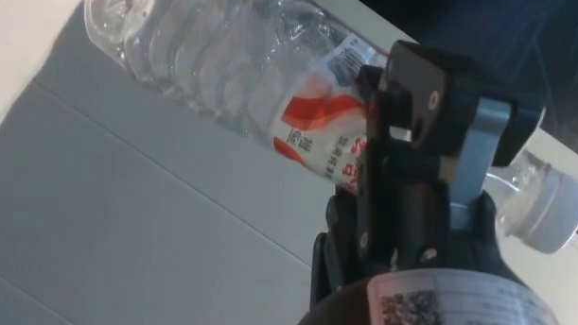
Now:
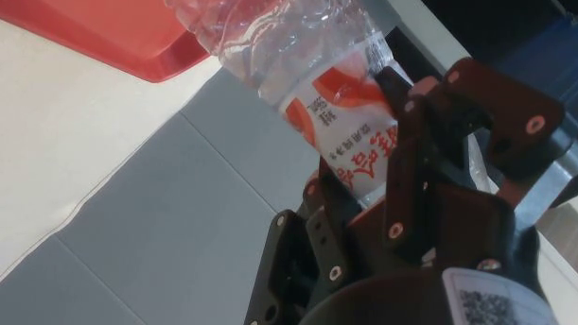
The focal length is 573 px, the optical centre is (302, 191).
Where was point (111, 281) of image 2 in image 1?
[58, 306]
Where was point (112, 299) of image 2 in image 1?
out of view
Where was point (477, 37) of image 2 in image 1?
[399, 10]
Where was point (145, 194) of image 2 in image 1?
[75, 210]
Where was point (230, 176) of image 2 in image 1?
[158, 173]
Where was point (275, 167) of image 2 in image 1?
[202, 155]
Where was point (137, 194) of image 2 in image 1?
[67, 211]
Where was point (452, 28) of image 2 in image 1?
[374, 7]
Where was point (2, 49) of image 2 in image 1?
out of view
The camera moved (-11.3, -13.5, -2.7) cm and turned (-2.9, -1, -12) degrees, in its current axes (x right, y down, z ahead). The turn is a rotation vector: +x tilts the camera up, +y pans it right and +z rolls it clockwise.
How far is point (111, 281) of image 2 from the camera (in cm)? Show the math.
In image 1: (58, 306)
Lens distortion: small
Without the rotation = (58, 306) rotated by (2.9, 1, 12) degrees = (56, 224)
Parallax in y = 224 − 281 = -57 px
Pixels from centre = 224 − 191 = 33 px
Depth = (focal length × move down − pixels from centre × move ahead) ÷ parallax = (573 × (-13.5) − 33 × (-2.7)) ÷ (-57) = (-7735.5 − (-89.1)) ÷ (-57) = -7646.4 ÷ (-57) = 134.1 cm
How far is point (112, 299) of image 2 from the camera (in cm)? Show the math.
In image 1: out of view, so can't triangulate
Depth by eye ≈ 135.4 cm
